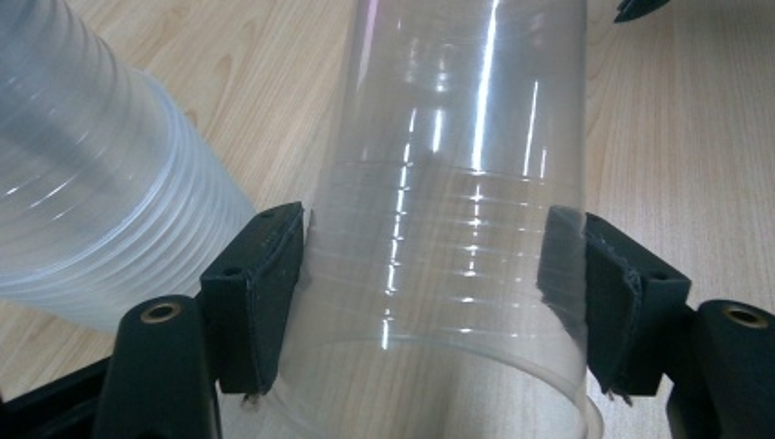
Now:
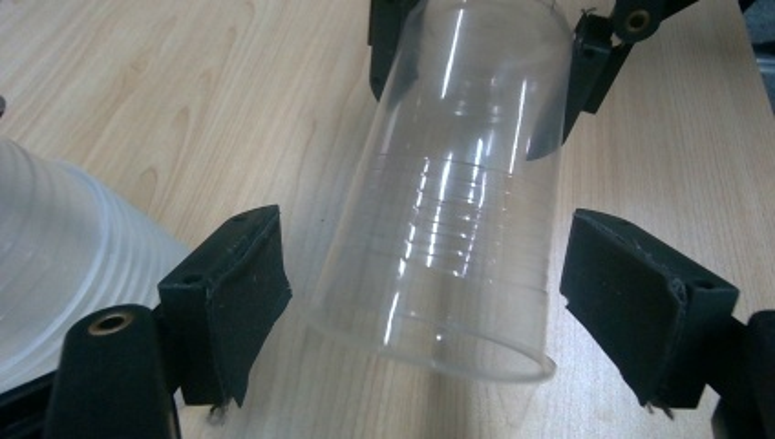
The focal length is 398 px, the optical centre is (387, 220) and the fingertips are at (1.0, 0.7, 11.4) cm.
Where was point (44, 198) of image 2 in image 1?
[122, 97]
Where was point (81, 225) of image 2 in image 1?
[152, 133]
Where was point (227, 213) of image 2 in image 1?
[267, 163]
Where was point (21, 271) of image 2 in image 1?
[89, 168]
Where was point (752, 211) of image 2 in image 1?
out of view
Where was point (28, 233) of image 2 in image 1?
[103, 127]
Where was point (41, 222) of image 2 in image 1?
[117, 118]
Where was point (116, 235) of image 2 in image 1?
[182, 154]
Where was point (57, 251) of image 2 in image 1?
[127, 155]
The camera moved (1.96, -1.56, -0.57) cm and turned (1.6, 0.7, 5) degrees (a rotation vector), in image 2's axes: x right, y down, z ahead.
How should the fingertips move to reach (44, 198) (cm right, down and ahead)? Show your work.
Same point in image 1: (122, 97)
Lens distortion: small
Without the rotation = (122, 97) rotated by (-1.6, -0.7, -5) degrees = (108, 132)
Disparity in y = 132 - 198 = -66 px
Pixels from centre = 132 - 220 = -88 px
Depth = (focal length × move down - pixels from centre × move ahead) / disparity = (398 × (-1.56) - (-88) × (-0.57)) / (-66) = (-620.88 - 50.16) / (-66) = -671.04 / (-66) = 10.2 cm
Right of the camera = (x - centre x) × depth / focal length = (44 - 387) × 10.2 / 398 = -8.8 cm
Down from the camera = (y - centre y) × depth / focal length = (198 - 220) × 10.2 / 398 = -0.6 cm
Offset = (right, down, depth) - fingertips = (-8.8, -0.6, 10.2) - (1.0, 0.7, 11.4) = (-9.8, -1.3, -1.2) cm
Would the fingertips close on that exact spot? no
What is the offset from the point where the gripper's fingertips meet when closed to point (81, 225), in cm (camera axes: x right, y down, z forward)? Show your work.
Same point in image 1: (152, 133)
Lens distortion: small
Without the rotation = (152, 133) rotated by (-1.6, -0.7, -5) degrees = (140, 165)
Disparity in y = 165 - 225 = -60 px
Pixels from centre = 165 - 220 = -55 px
Depth = (focal length × move down - pixels from centre × move ahead) / disparity = (398 × (-1.56) - (-55) × (-0.57)) / (-60) = (-620.88 - 31.35) / (-60) = -652.23 / (-60) = 10.9 cm
Right of the camera = (x - centre x) × depth / focal length = (81 - 387) × 10.9 / 398 = -8.4 cm
Down from the camera = (y - centre y) × depth / focal length = (225 - 220) × 10.9 / 398 = 0.1 cm
Offset = (right, down, depth) - fingertips = (-8.4, 0.1, 10.9) - (1.0, 0.7, 11.4) = (-9.4, -0.6, -0.5) cm
Would the fingertips close on that exact spot? no
